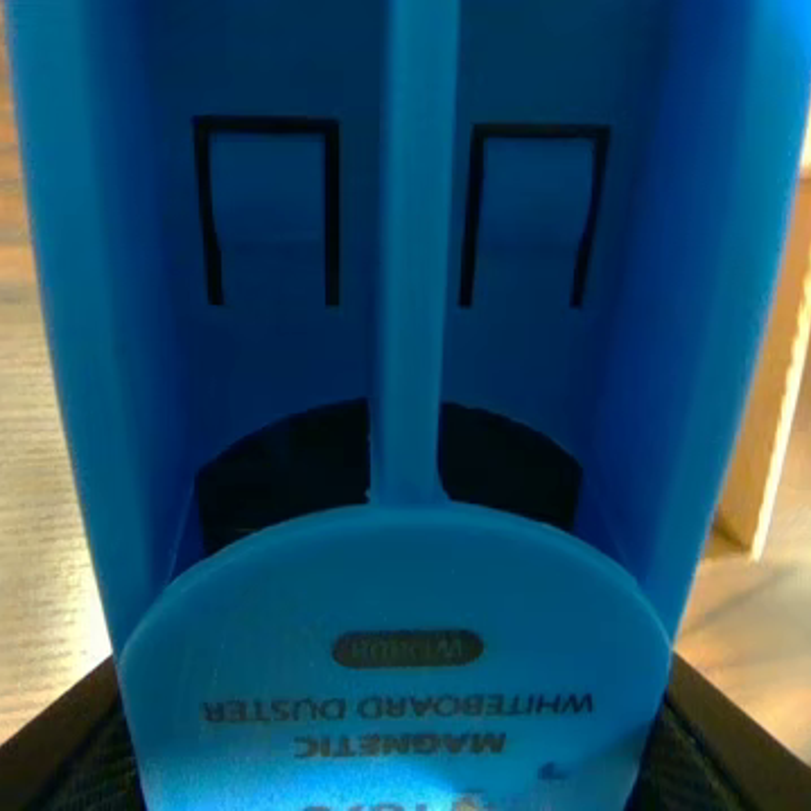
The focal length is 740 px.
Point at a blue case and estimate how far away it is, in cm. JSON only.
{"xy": [407, 208], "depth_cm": 5.3}
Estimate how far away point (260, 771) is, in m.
0.070
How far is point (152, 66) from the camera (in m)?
0.062
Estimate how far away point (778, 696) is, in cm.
46.1
